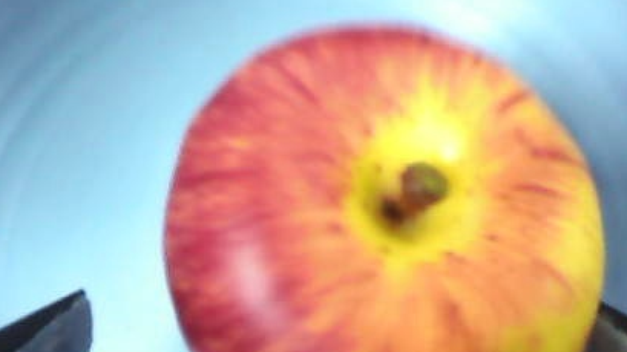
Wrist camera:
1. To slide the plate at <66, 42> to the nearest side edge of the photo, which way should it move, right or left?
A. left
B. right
A
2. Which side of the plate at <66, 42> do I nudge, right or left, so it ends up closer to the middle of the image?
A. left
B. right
A
